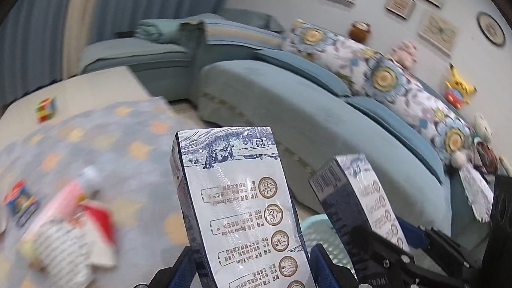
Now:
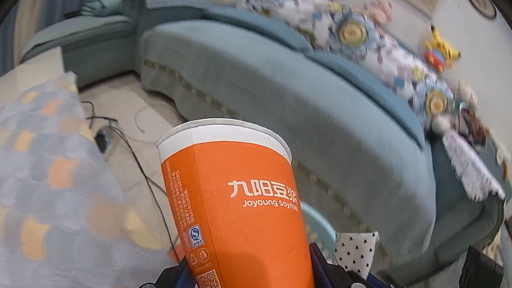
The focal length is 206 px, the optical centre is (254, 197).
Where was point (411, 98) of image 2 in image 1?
[433, 137]
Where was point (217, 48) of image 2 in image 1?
[278, 93]
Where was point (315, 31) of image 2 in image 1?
[353, 77]
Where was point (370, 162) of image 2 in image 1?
[399, 195]
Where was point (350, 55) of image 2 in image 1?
[382, 99]
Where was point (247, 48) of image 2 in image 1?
[302, 95]
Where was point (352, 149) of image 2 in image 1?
[385, 185]
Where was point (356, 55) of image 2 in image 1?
[387, 99]
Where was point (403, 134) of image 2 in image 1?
[425, 171]
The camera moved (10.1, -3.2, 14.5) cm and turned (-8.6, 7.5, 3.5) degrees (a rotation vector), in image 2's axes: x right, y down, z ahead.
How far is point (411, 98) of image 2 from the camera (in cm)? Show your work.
In image 1: (433, 137)
Lens distortion: too large to triangulate
Estimated depth: about 68.9 cm
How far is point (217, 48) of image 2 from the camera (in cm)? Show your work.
In image 1: (278, 93)
Lens distortion: too large to triangulate
Estimated depth: about 57.8 cm
